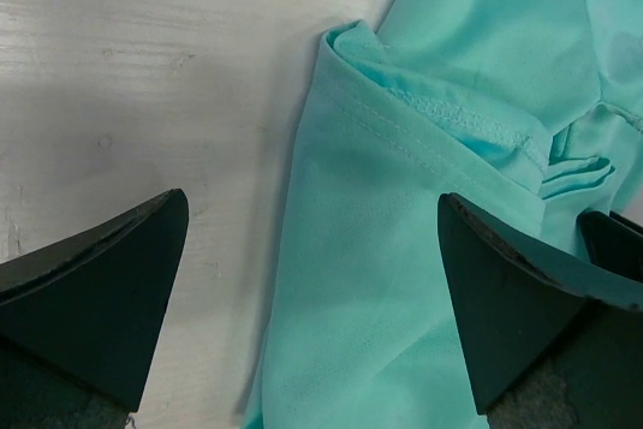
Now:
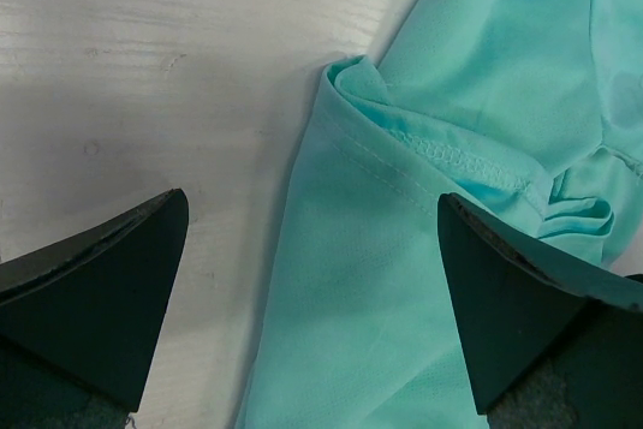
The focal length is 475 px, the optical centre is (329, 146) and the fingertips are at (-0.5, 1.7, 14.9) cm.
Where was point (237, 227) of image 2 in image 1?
[241, 219]
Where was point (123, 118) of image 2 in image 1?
[135, 114]
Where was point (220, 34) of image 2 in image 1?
[226, 35]
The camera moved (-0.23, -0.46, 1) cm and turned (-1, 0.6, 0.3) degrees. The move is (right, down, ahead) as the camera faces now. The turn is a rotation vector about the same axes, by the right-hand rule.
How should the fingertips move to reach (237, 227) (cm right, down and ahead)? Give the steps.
Same point in image 1: (241, 219)
Lens distortion: small
Without the rotation = (241, 219) rotated by (1, -0.6, -0.3) degrees = (236, 211)
Shift in y = 211 − 227 = -16 px
Pixels from centre = 211 − 146 = 65 px
Depth = (focal length × move down − pixels from centre × move ahead) ÷ shift = (475 × (-0.46) − 65 × 1) ÷ (-16) = (-218.5 − 65) ÷ (-16) = -283.5 ÷ (-16) = 17.7 cm
Right of the camera = (x − centre x) × depth ÷ focal length = (237 − 329) × 17.7 ÷ 475 = -3.4 cm
Down from the camera = (y − centre y) × depth ÷ focal length = (227 − 146) × 17.7 ÷ 475 = 3.0 cm
From the fingertips = (right, down, depth) − fingertips = (-3.4, 3.0, 17.7) − (-0.5, 1.7, 14.9) = (-2.9, 1.3, 2.8) cm
If I closed now, would that point be between the fingertips? no
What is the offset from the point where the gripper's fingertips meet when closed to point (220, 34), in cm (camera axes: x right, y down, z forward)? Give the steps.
Same point in image 1: (226, 35)
Lens distortion: small
Without the rotation = (226, 35) rotated by (1, -0.6, -0.3) degrees = (220, 27)
Shift in y = 27 − 34 = -7 px, too small to triangulate
Depth ≈ 15.6 cm
Right of the camera = (x − centre x) × depth ÷ focal length = (220 − 329) × 15.6 ÷ 475 = -3.6 cm
Down from the camera = (y − centre y) × depth ÷ focal length = (34 − 146) × 15.6 ÷ 475 = -3.7 cm
From the fingertips = (right, down, depth) − fingertips = (-3.6, -3.7, 15.6) − (-0.5, 1.7, 14.9) = (-3.1, -5.4, 0.7) cm
If I closed now, would that point be between the fingertips? no
